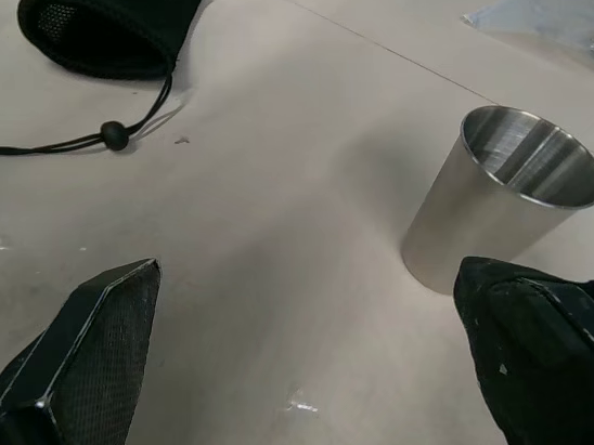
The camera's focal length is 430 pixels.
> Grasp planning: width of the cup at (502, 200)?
approximately 56 millimetres
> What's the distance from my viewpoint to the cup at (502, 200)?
approximately 167 millimetres
